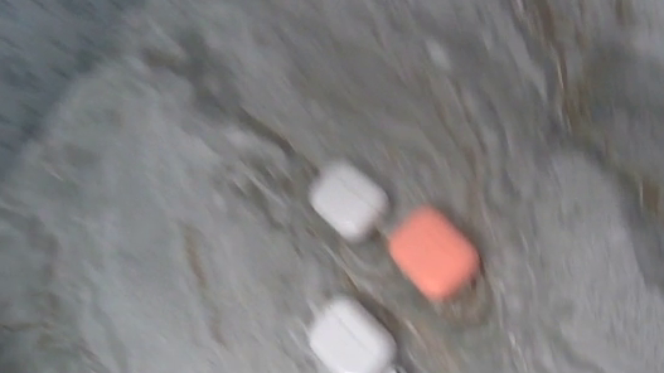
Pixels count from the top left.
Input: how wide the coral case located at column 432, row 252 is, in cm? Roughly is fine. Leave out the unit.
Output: 6
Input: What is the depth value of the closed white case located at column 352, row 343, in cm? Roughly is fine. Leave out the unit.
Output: 31
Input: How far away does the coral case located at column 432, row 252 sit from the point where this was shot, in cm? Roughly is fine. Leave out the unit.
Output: 31
